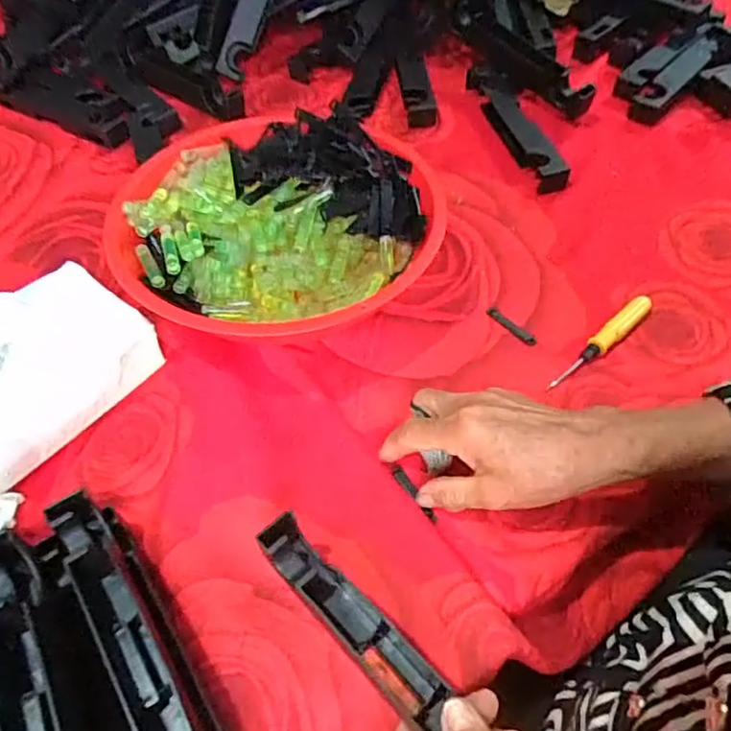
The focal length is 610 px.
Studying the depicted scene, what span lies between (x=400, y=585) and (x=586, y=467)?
0.423 feet

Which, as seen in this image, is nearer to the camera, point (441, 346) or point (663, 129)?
point (441, 346)

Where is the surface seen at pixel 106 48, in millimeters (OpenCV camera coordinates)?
(-286, -349, 674)

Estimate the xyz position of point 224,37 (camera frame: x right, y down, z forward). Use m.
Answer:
(-0.161, -0.376, 0.702)

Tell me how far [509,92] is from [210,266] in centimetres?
40.9

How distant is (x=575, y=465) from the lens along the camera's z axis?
34.3 centimetres

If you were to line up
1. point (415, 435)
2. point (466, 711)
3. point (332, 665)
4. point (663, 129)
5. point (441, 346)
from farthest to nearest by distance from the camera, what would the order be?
point (663, 129) → point (441, 346) → point (415, 435) → point (332, 665) → point (466, 711)

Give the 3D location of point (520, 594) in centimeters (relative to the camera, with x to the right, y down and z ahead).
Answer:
(9.4, 13.9, 37.1)

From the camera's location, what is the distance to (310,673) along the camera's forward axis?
1.104 feet

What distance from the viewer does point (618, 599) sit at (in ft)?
1.388

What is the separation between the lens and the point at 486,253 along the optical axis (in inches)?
21.15

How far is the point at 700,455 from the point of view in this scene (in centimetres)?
34.3

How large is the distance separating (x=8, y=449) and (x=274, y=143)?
1.014 ft

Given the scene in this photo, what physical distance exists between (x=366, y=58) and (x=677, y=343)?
472 millimetres

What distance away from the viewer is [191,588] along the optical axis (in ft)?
1.186

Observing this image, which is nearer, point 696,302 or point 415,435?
point 415,435

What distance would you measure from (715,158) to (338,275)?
0.420 metres

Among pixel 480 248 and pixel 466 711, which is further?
pixel 480 248

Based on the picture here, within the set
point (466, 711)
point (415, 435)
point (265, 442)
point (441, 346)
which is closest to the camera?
point (466, 711)

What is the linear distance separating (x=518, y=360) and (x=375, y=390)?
112mm

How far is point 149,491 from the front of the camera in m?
0.398

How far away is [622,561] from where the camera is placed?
42.7 cm

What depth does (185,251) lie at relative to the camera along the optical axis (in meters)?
0.454
